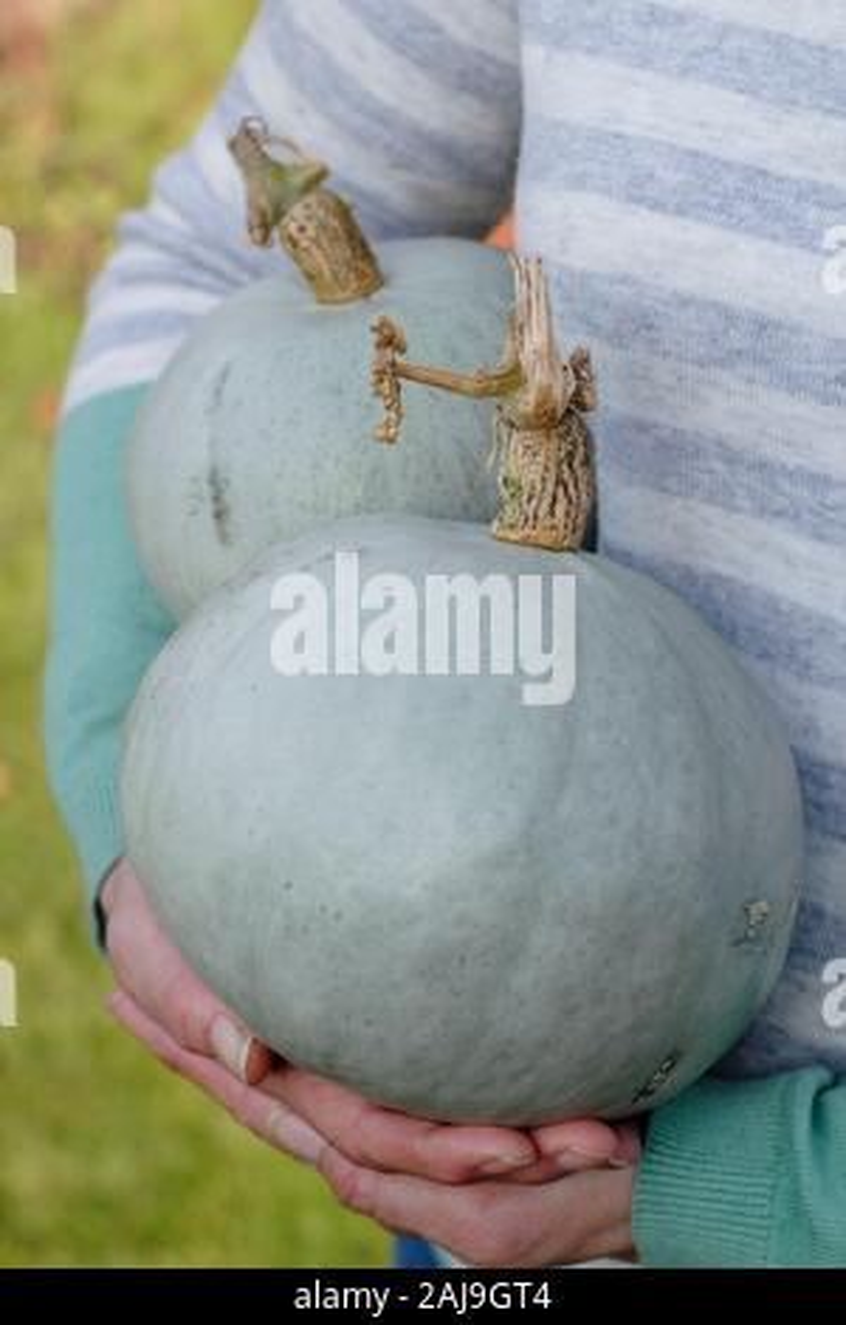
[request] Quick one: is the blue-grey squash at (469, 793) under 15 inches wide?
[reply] yep
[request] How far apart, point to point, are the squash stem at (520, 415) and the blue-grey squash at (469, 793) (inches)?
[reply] 4.8
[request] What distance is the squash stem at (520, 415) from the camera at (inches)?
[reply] 40.2
